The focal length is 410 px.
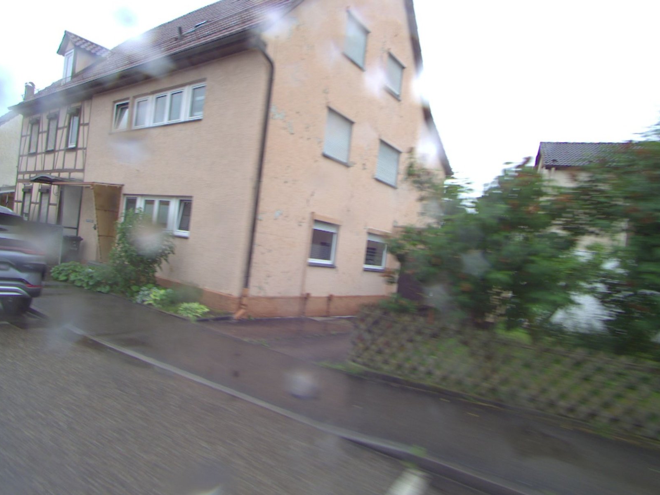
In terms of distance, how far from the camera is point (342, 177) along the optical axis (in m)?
11.3

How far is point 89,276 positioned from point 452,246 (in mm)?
8506

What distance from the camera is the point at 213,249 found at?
29.9 ft

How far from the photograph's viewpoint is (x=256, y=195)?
28.1 ft

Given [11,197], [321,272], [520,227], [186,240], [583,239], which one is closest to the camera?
[520,227]

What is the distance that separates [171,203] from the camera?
10.3 meters

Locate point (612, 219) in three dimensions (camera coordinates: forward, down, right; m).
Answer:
(5.55, -0.35, 3.68)

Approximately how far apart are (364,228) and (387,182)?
1.97m

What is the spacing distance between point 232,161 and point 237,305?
10.1 feet

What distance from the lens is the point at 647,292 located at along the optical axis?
4631 mm

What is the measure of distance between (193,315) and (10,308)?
9.63 ft

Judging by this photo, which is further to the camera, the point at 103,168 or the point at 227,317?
the point at 103,168

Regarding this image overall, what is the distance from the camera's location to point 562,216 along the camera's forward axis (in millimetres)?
5185

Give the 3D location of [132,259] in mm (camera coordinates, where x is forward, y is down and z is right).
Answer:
(8627, 247, -4306)

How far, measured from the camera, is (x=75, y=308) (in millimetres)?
7211

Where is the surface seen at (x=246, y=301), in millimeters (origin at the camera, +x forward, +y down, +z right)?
(8540, 1104, -1792)

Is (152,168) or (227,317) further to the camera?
(152,168)

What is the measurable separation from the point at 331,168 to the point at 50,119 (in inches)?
465

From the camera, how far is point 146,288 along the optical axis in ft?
28.5

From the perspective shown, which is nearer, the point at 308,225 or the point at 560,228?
the point at 560,228

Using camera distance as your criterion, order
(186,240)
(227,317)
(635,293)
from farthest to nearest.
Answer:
(186,240) → (227,317) → (635,293)

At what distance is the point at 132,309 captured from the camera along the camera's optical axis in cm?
810

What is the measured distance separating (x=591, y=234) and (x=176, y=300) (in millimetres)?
7171
